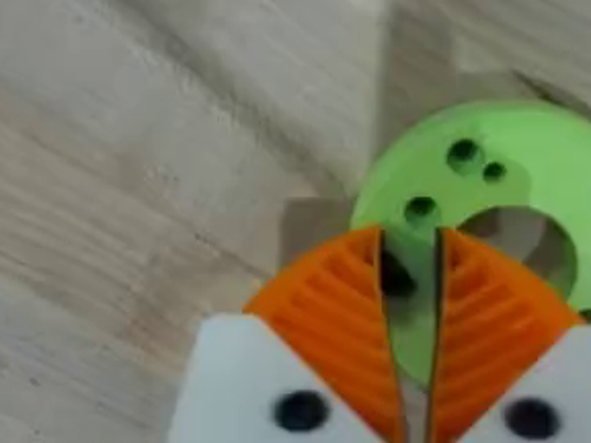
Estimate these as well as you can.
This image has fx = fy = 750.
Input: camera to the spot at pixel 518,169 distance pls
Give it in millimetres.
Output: 187 millimetres or so.
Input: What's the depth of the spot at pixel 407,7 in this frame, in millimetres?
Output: The spot at pixel 407,7 sits about 196 millimetres away.
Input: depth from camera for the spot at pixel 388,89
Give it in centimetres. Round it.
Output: About 20 centimetres from the camera.
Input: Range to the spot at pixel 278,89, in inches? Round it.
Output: It's roughly 8 inches from the lens.
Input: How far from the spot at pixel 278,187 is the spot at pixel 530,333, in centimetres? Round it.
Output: About 9 centimetres apart.
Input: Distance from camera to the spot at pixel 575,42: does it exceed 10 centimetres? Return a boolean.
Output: True
